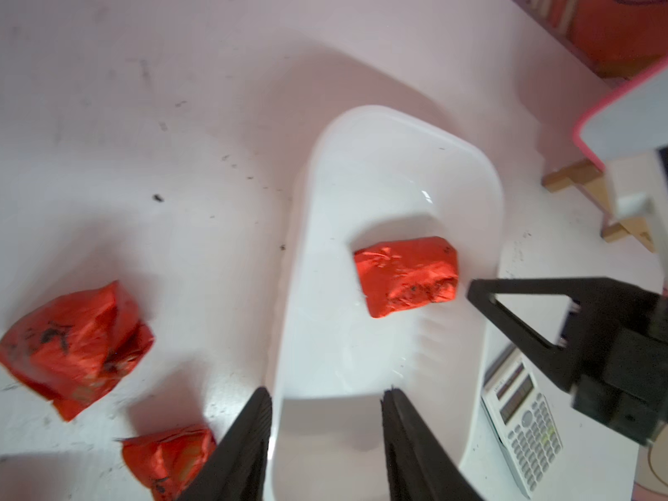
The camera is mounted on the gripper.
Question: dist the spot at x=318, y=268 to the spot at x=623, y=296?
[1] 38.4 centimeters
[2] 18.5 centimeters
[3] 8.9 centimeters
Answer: 2

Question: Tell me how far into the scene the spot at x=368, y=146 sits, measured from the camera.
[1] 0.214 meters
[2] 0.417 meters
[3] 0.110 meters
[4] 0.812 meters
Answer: 1

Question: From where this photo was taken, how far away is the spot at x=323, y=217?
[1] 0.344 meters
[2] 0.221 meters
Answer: 2

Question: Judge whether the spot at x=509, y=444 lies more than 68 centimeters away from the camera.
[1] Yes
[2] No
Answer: 2

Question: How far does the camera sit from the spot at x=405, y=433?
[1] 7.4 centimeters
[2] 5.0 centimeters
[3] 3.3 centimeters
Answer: 1

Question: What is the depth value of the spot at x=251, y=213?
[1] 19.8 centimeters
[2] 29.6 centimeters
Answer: 1

